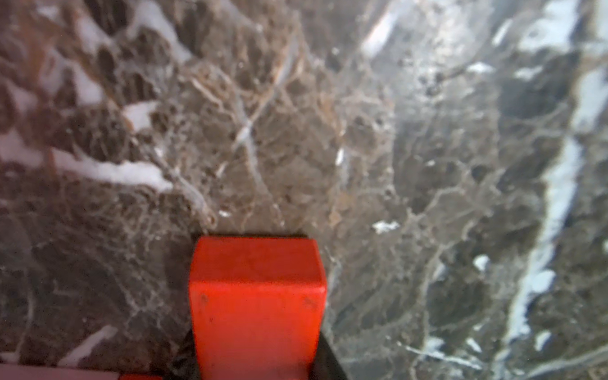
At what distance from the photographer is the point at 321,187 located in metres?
0.072

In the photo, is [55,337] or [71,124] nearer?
[71,124]

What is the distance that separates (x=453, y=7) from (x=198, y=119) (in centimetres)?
5.1

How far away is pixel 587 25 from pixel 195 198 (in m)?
0.082

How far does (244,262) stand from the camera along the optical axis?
0.066 meters

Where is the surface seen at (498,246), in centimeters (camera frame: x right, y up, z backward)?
(4.9, -1.3, -9.0)

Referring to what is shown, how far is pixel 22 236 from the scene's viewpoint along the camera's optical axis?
0.067 m

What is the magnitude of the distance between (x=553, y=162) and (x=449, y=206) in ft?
0.075

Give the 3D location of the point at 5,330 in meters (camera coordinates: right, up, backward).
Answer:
(-0.094, -0.042, -0.083)

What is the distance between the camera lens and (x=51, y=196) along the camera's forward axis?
0.206 feet

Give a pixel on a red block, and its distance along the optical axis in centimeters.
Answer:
(256, 316), 6.6 centimeters

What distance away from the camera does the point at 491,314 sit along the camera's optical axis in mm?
105

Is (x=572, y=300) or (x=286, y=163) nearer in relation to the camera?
(x=286, y=163)

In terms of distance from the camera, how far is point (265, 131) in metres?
0.063

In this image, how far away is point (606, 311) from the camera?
0.358ft

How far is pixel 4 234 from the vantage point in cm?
6.6

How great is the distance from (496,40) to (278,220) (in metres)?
0.055
